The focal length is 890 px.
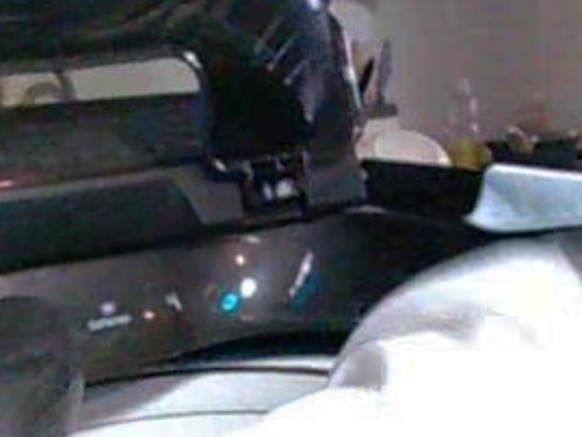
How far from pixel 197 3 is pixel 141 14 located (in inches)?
1.34

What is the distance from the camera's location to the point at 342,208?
1.892 ft

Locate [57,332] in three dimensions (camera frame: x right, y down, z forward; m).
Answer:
(-0.025, 0.012, 0.094)

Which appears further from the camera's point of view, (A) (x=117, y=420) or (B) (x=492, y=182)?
(A) (x=117, y=420)

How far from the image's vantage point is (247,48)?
519 mm

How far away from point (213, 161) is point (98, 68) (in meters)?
0.093

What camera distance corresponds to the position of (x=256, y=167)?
0.549 meters

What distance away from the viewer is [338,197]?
0.574 meters

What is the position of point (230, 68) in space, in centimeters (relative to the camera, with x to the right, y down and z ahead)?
(-3.6, -8.7, 51.7)

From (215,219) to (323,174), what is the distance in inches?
3.08

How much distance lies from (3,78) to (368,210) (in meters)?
0.238

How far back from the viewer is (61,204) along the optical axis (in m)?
0.505

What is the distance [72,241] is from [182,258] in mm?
70

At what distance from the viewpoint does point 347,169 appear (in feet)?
1.896

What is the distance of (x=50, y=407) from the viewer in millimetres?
92

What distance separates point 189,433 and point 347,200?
0.633 ft

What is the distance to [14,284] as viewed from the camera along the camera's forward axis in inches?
19.83

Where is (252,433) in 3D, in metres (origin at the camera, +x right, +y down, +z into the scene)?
(-0.008, 0.042, 0.170)

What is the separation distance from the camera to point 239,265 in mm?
556
